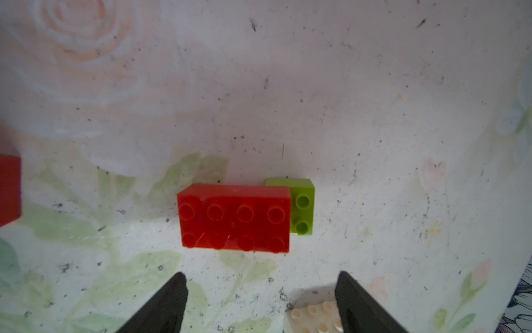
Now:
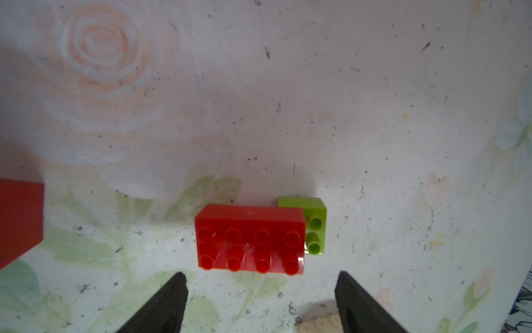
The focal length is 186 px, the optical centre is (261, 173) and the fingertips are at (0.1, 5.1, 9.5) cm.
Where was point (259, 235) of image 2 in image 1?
[242, 211]
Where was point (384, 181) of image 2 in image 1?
[378, 164]
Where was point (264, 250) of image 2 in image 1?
[247, 227]
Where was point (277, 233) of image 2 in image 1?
[261, 209]
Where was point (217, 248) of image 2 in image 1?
[200, 226]
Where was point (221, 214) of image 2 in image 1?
[204, 191]
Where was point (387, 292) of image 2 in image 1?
[381, 280]
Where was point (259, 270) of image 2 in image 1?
[243, 248]
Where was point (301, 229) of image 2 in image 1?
[286, 205]
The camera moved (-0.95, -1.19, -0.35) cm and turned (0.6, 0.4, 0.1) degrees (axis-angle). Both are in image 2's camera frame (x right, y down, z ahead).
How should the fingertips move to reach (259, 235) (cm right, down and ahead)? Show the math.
In image 1: (242, 211)
Lens distortion: small, but non-square pixels can throw off triangulation
Depth by eye ≈ 10.8 cm
Right of the camera ≈ -0.1 cm
Down from the camera ≈ 3.3 cm
From the fingertips = (right, down, depth) - fingertips = (-0.1, 3.3, 10.8) - (0.1, 5.1, 9.5) = (-0.2, -1.8, 1.3) cm
Is that point where the fingertips would close? no
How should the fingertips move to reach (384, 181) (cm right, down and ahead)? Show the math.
In image 1: (378, 164)
Lens distortion: small, but non-square pixels can throw off triangulation
Depth by eye ≈ 16.7 cm
Right of the camera = (x - centre x) × depth / focal length = (384 - 261) × 16.7 / 186 = 11.0 cm
Down from the camera = (y - centre y) × depth / focal length = (181 - 173) × 16.7 / 186 = 0.7 cm
From the fingertips = (right, down, depth) - fingertips = (11.0, 0.7, 16.7) - (0.1, 5.1, 9.5) = (10.9, -4.4, 7.2) cm
Is that point where the fingertips would close? no
